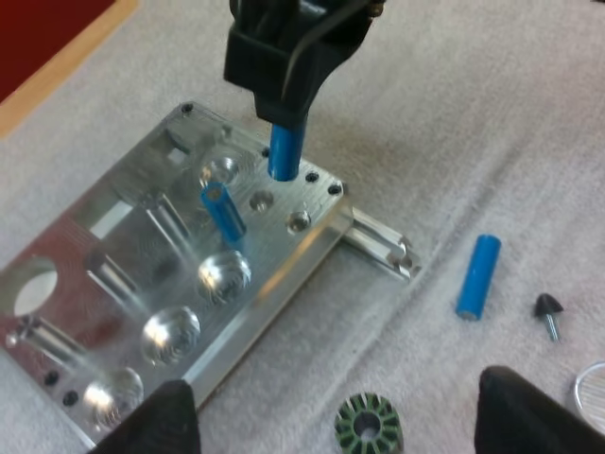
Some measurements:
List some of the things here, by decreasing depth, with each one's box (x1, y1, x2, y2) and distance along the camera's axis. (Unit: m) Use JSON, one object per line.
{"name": "metal block with holes", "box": [0, 103, 419, 445], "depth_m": 0.410}
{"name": "black thumb screw", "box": [534, 293, 563, 342], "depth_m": 0.397}
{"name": "green gear", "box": [335, 393, 404, 454], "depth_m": 0.358}

